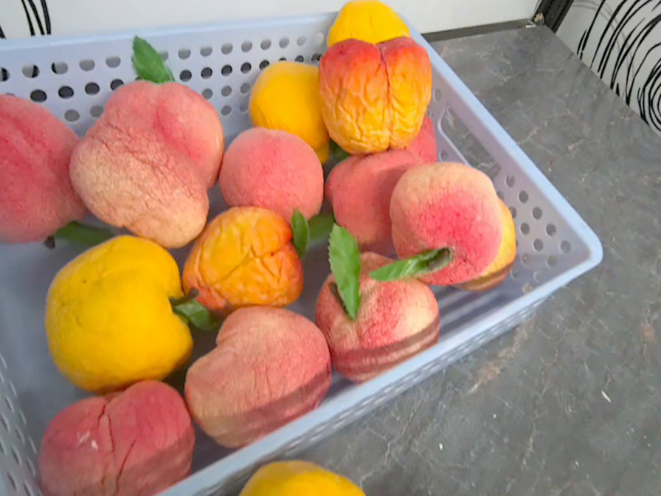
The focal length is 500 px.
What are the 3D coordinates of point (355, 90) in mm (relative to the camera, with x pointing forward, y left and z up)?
(305, -16, 85)

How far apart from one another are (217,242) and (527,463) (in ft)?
0.761

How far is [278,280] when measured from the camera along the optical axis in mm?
283

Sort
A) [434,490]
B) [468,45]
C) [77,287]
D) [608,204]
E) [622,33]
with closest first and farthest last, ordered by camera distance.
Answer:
[77,287]
[434,490]
[608,204]
[468,45]
[622,33]

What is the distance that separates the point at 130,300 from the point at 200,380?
48 millimetres

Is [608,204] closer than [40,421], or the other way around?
[40,421]

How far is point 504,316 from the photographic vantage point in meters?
0.261

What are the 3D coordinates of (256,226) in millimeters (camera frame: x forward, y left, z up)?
(280, 39, 9)

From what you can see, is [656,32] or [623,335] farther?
[656,32]

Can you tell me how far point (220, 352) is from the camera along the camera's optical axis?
241 mm

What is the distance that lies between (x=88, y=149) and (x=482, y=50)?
47.6 centimetres

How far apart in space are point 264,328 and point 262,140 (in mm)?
119

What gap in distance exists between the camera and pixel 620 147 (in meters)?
0.545

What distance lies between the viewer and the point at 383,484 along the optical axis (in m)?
0.275

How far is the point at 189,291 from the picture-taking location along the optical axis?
279mm

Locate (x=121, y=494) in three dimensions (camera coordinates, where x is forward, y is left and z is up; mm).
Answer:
(203, 85, -95)

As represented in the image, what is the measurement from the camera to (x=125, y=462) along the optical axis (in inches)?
8.11

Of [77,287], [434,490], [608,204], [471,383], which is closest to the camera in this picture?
[77,287]

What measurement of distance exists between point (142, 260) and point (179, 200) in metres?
0.035

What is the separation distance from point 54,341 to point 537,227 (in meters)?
0.297

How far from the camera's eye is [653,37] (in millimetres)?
620

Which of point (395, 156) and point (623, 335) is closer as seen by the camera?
point (395, 156)

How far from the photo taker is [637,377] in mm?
359
